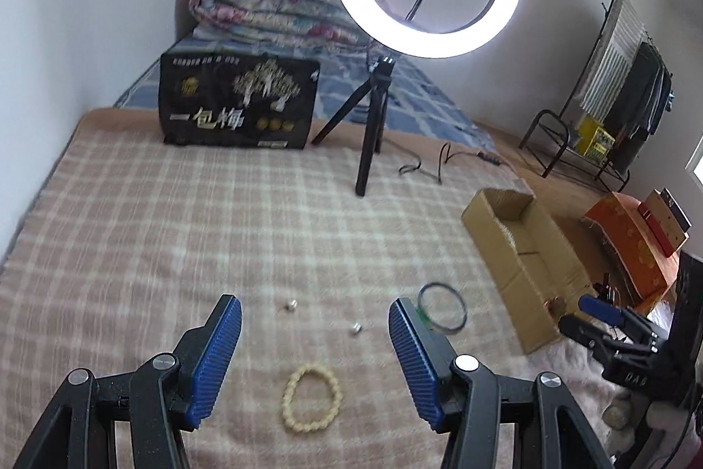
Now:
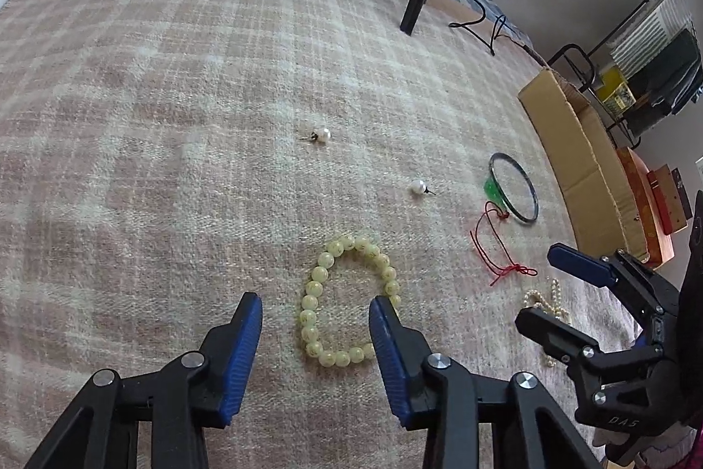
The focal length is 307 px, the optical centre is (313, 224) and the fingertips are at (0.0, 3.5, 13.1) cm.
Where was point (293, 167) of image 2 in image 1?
[275, 327]
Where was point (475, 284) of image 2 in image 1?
[398, 382]
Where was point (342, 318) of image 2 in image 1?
[306, 407]
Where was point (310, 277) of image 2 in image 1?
[286, 386]
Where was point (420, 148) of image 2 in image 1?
[358, 300]
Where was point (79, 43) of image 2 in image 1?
[131, 237]
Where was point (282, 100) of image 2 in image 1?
[266, 285]
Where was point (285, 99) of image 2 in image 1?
[269, 284]
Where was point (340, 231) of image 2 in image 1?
[303, 360]
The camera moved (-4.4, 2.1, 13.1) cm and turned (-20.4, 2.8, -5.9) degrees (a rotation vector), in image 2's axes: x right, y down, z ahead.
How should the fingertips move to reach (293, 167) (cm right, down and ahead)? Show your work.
Match in image 1: (275, 327)
Lens distortion: too large to triangulate
Estimated depth ≈ 16.2 cm
Right of the camera = (x - centre x) × depth / focal length = (293 - 313) × 16.2 / 307 = -1.1 cm
Down from the camera = (y - centre y) × depth / focal length = (167 - 224) × 16.2 / 307 = -3.0 cm
From the fingertips = (right, down, depth) - fingertips = (-1.1, -3.0, 16.2) - (0.0, 3.5, 13.1) = (-1.1, -6.5, 3.1) cm
Between the fingers? no
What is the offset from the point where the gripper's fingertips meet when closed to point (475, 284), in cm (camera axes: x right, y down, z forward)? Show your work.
Match in image 1: (398, 382)
Lens distortion: large, but it has little effect on this depth
Corrected for the turn = (398, 382) rotated by (20.4, -2.8, 5.9) degrees = (364, 266)
Disparity in x = 364 - 475 = -111 px
Pixels from centre = 364 - 313 = 51 px
Depth = (focal length × move right - pixels from centre × move ahead) / disparity = (307 × (-4.4) - 51 × 13.1) / (-111) = (-1350.8 - 668.1) / (-111) = -2018.9 / (-111) = 18.2 cm
Right of the camera ≈ 10.9 cm
Down from the camera ≈ 4.0 cm
From the fingertips = (right, down, depth) - fingertips = (10.9, 4.0, 18.2) - (0.0, 3.5, 13.1) = (10.9, 0.5, 5.1) cm
Between the fingers? no
